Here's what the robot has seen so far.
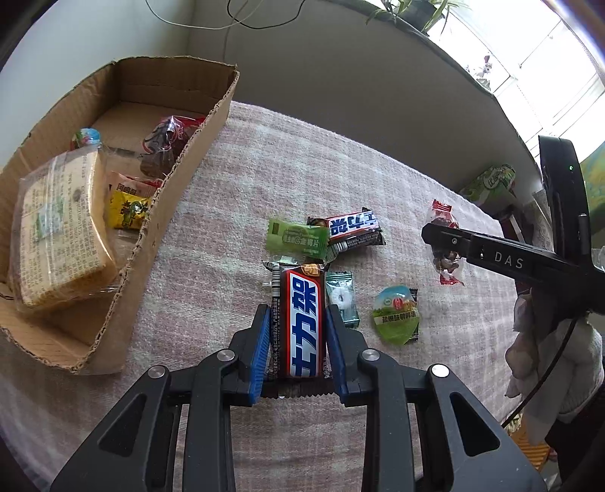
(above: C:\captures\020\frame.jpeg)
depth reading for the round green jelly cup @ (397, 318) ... 17.6 centimetres.
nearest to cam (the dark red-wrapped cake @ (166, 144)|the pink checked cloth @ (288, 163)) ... The dark red-wrapped cake.
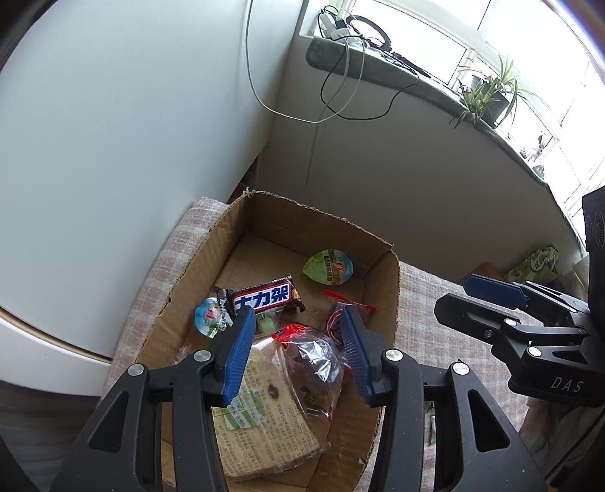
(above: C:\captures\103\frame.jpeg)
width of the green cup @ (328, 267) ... 4.7 centimetres.
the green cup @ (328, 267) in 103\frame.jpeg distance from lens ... 24.0 centimetres.
